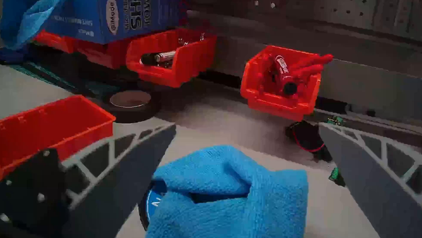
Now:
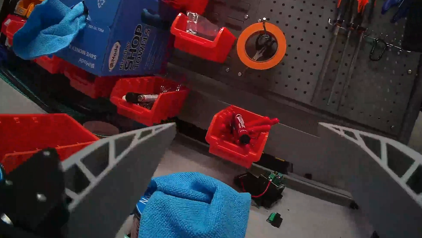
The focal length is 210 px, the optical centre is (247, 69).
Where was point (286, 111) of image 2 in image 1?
[339, 42]
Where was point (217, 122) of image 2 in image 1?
[252, 71]
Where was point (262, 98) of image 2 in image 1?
[306, 30]
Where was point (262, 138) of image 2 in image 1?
[313, 83]
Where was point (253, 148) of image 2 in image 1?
[303, 97]
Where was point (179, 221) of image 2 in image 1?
out of view
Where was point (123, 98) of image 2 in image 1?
[140, 62]
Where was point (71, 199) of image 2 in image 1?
on the gripper
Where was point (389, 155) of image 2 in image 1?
on the gripper
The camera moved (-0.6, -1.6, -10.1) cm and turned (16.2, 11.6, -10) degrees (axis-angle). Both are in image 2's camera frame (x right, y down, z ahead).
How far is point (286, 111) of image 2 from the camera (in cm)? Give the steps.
Match in image 1: (339, 42)
Lens distortion: small
Corrected for the turn = (339, 42) rotated by (-16.2, -11.6, 10) degrees = (291, 114)
Parallax in x = 291 - 286 = 5 px, too small to triangulate
Depth ~ 54.3 cm
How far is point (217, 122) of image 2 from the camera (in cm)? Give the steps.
Match in image 1: (252, 71)
Lens distortion: small
Corrected for the turn = (252, 71) rotated by (-16.2, -11.6, 10) degrees = (202, 130)
Parallax in x = 202 - 217 = -15 px
Pixels from centre = 202 - 247 = -45 px
Depth = (focal length * move right - pixels from centre * move ahead) / parallax = (210 * (-0.6) - (-45) * (-10.1)) / (-15) = (-126 - 454.5) / (-15) = -580.5 / (-15) = 38.7 cm
